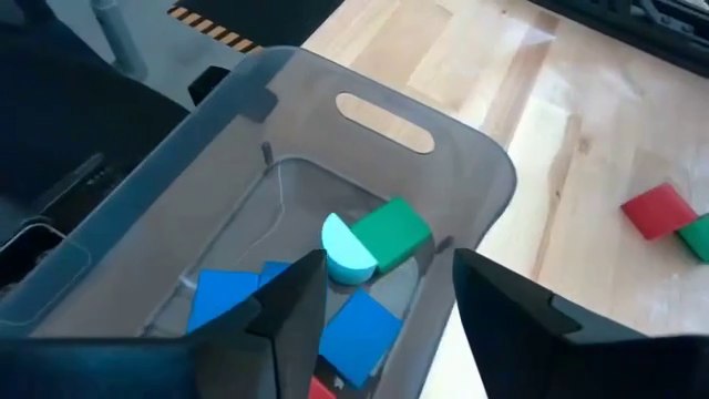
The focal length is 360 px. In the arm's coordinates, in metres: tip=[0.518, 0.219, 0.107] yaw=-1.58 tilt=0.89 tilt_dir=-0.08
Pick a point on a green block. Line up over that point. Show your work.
Green block: pixel (392, 231)
Going straight down, the gripper lands at: (365, 318)
Error right in the image ~ 0.016 m
Error up in the image ~ 0.048 m
Image right, in the arm's axes = (cos(yaw), sin(yaw)) = (cos(-1.58), sin(-1.58)) = (-0.009, -1.000)
Image up, in the arm's axes = (-sin(yaw), cos(yaw)) = (1.000, -0.009)
Move = error right * image right + error up * image up = 0.016 * (-0.009, -1.000) + 0.048 * (1.000, -0.009) = (0.048, -0.016) m
Target = tip + move = (0.518, 0.219) + (0.048, -0.016) = (0.566, 0.203) m
Length of the move = sqrt(0.048**2 + (-0.016)**2) = 0.051 m
Lined up already (within 0.02 m)? 0.051 >= 0.02, so no
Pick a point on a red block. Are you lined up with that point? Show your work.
Red block: pixel (658, 211)
Going straight down, the gripper lands at: (365, 318)
Error right in the image ~ 0.202 m
Error up in the image ~ 0.079 m
Image right, in the arm's axes = (cos(yaw), sin(yaw)) = (cos(-1.58), sin(-1.58)) = (-0.009, -1.000)
Image up, in the arm's axes = (-sin(yaw), cos(yaw)) = (1.000, -0.009)
Move = error right * image right + error up * image up = 0.202 * (-0.009, -1.000) + 0.079 * (1.000, -0.009) = (0.077, -0.203) m
Target = tip + move = (0.518, 0.219) + (0.077, -0.203) = (0.595, 0.016) m
Length of the move = sqrt(0.077**2 + (-0.203)**2) = 0.217 m
Lined up (within 0.02 m)? 0.217 >= 0.02, so no
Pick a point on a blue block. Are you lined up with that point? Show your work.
Blue block: pixel (360, 333)
Going straight down, the gripper lands at: (365, 318)
Error right in the image ~ -0.003 m
Error up in the image ~ -0.007 m
Image right, in the arm's axes = (cos(yaw), sin(yaw)) = (cos(-1.58), sin(-1.58)) = (-0.009, -1.000)
Image up, in the arm's axes = (-sin(yaw), cos(yaw)) = (1.000, -0.009)
Move = error right * image right + error up * image up = -0.003 * (-0.009, -1.000) + (-0.007) * (1.000, -0.009) = (-0.007, 0.003) m
Target = tip + move = (0.518, 0.219) + (-0.007, 0.003) = (0.511, 0.222) m
Length of the move = sqrt((-0.007)**2 + 0.003**2) = 0.008 m
Lined up (within 0.02 m)? 0.008 < 0.02, so yes
